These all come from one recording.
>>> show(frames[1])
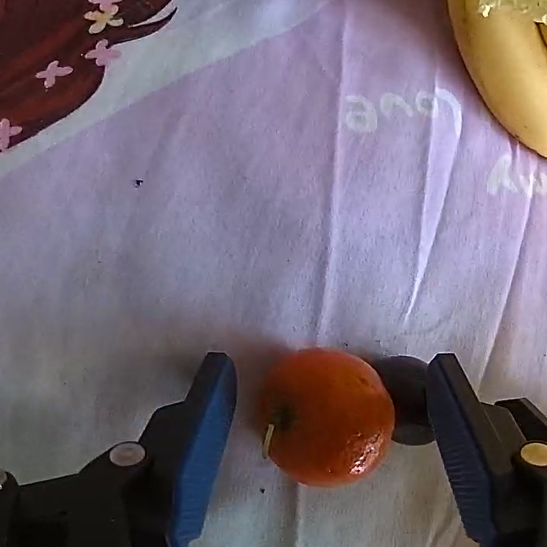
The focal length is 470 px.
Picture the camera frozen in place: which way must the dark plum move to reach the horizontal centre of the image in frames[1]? Left
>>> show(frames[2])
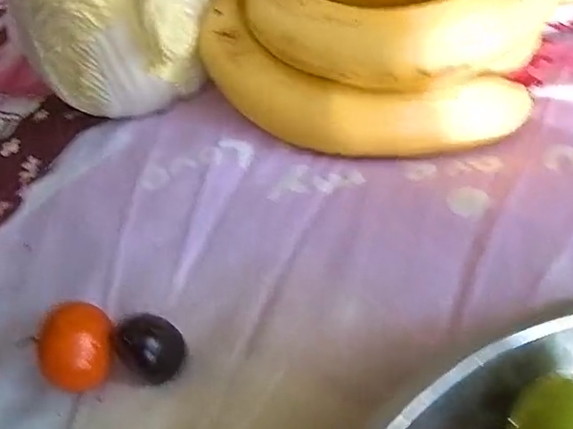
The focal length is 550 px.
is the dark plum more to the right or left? Left
